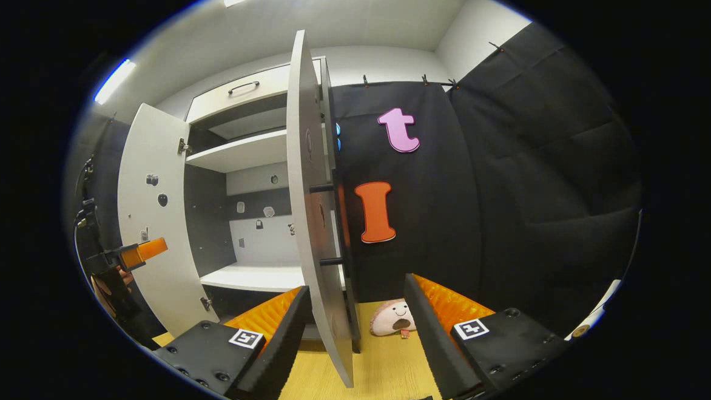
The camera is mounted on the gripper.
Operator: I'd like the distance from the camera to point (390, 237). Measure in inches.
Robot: 20.0
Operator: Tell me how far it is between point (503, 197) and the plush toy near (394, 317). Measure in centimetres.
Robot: 43.0
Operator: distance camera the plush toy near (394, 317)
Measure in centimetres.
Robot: 31.8
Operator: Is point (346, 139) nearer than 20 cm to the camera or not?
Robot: No.
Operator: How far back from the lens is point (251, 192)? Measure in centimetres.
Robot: 40.9
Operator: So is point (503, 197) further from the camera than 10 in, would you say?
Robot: Yes.
